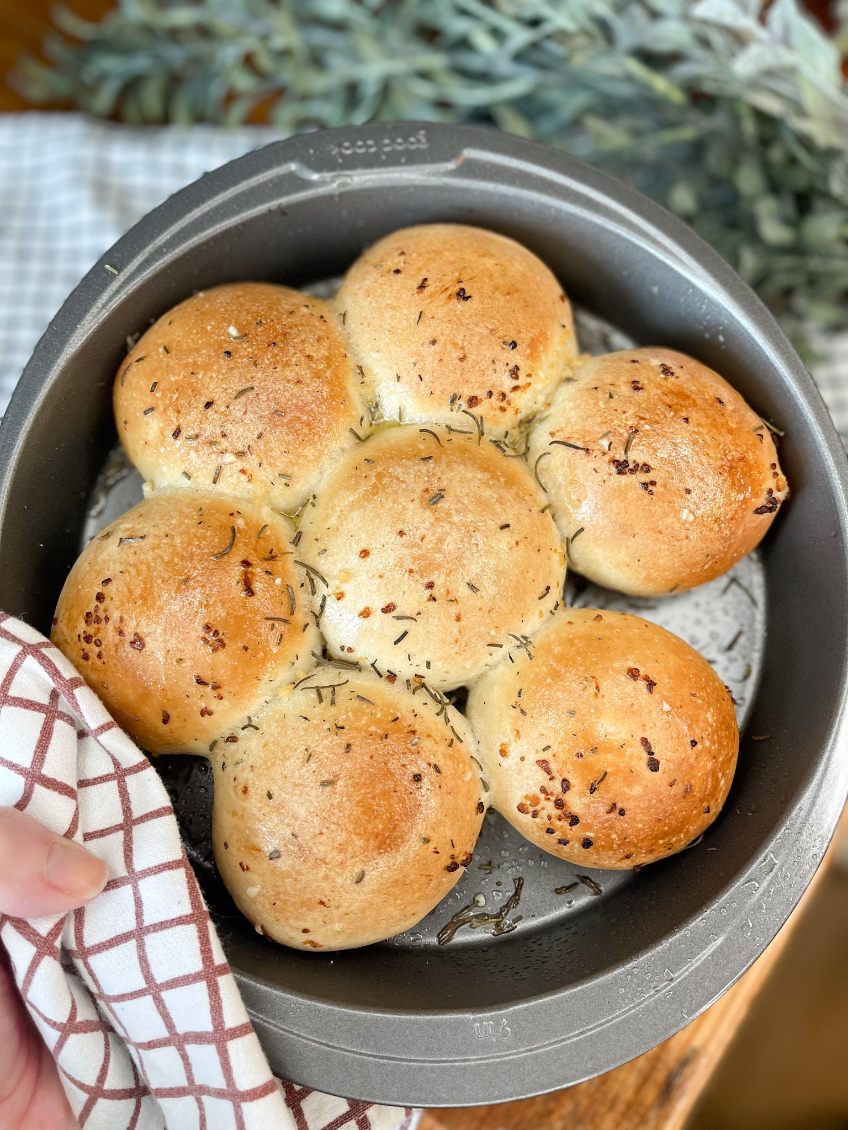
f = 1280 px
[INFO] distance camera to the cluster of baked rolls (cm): 35
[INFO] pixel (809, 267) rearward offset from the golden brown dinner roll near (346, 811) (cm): 18
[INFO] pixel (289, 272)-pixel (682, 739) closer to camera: pixel (682, 739)
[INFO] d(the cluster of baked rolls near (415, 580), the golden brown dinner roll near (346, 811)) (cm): 6
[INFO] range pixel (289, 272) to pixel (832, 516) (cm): 19
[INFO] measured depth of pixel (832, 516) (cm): 38
